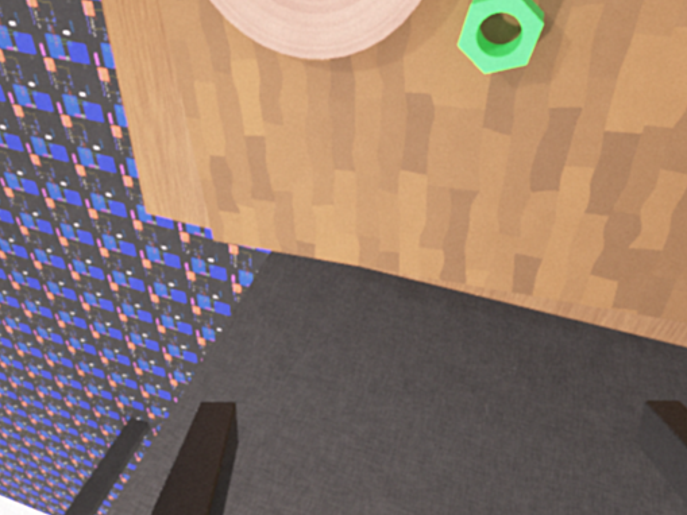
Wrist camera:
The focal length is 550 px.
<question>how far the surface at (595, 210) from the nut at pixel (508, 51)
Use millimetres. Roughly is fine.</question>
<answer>128</answer>
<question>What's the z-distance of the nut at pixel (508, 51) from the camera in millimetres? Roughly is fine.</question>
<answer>306</answer>
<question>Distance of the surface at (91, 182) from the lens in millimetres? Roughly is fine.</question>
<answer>1796</answer>
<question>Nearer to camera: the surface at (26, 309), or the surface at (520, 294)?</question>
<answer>surface at (520, 294)</answer>
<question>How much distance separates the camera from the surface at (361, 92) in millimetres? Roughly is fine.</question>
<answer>363</answer>
